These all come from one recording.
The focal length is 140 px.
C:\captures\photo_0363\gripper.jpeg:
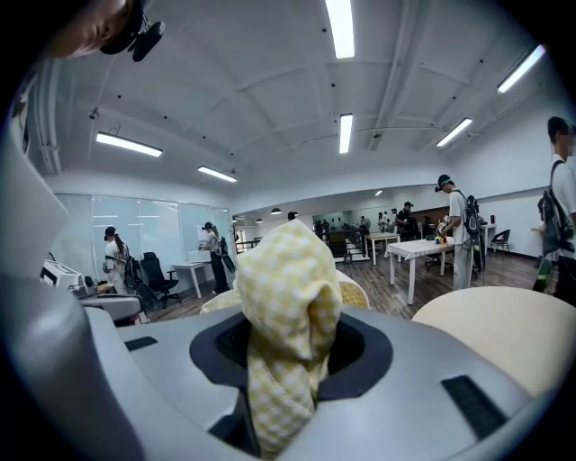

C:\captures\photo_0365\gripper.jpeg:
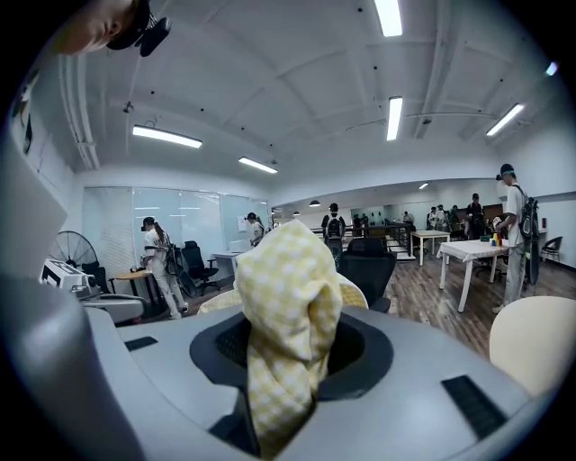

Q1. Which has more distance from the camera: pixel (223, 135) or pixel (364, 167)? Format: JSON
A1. {"value": "pixel (364, 167)"}

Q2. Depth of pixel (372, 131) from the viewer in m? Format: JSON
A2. {"value_m": 3.25}

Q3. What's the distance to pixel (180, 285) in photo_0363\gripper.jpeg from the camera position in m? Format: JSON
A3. {"value_m": 3.23}

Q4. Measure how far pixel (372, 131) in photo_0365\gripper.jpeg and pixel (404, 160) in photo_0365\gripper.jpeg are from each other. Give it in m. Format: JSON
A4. {"value_m": 1.40}

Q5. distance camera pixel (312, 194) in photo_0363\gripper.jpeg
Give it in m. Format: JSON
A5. {"value_m": 4.93}

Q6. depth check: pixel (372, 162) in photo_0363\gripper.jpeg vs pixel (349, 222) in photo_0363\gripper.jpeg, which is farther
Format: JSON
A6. {"value": "pixel (349, 222) in photo_0363\\gripper.jpeg"}

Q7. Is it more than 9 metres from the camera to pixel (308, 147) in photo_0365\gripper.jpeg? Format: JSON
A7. {"value": false}

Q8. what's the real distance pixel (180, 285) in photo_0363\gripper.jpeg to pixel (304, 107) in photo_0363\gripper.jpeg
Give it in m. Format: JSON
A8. {"value_m": 5.87}

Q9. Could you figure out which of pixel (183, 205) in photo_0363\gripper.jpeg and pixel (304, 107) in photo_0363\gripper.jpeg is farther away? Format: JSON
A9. {"value": "pixel (183, 205) in photo_0363\\gripper.jpeg"}

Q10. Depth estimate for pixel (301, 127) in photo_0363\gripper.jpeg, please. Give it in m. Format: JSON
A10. {"value_m": 3.39}

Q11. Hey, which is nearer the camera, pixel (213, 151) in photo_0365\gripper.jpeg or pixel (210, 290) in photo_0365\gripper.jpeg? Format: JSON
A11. {"value": "pixel (210, 290) in photo_0365\\gripper.jpeg"}

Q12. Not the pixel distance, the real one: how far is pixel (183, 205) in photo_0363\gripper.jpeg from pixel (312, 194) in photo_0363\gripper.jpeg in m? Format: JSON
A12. {"value_m": 4.54}

